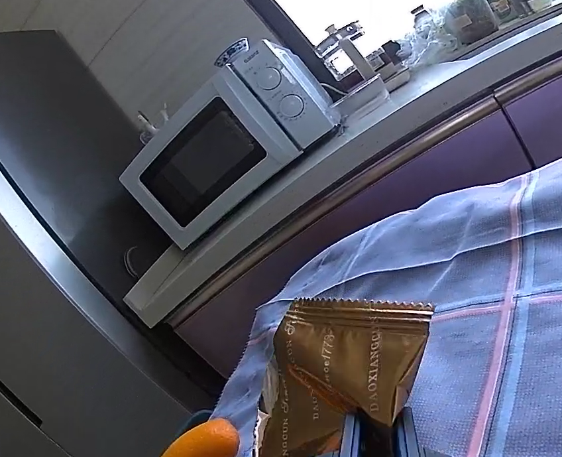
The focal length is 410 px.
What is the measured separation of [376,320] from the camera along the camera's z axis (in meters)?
0.12

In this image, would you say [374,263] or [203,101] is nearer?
[374,263]

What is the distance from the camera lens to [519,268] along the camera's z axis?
0.22m

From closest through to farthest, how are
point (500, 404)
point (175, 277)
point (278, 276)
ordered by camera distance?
point (500, 404)
point (278, 276)
point (175, 277)

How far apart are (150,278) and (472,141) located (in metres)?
0.68

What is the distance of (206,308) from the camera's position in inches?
29.14

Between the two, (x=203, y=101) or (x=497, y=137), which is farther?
(x=203, y=101)

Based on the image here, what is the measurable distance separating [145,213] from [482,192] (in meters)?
0.88

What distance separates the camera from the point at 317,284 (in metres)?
0.41

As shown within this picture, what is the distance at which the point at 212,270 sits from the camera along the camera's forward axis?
2.322 feet

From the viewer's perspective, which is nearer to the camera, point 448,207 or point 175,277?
point 448,207

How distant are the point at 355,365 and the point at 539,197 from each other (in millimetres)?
215

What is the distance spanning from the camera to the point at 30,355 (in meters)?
0.77

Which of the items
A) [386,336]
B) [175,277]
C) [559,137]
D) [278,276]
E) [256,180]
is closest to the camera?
[386,336]

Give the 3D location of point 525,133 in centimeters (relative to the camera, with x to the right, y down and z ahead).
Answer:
(34.8, -16.1, 51.8)

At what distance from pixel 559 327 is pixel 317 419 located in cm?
13.5

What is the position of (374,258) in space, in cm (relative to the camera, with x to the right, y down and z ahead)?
(8.0, 2.5, 34.4)

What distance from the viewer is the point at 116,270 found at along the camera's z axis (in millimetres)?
827

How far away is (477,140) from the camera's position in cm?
54.1

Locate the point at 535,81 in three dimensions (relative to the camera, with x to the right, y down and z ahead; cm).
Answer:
(35.1, -24.0, 48.8)

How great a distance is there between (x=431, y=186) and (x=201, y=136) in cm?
47.9

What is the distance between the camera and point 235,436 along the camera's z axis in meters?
0.19

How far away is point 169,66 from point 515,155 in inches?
39.75
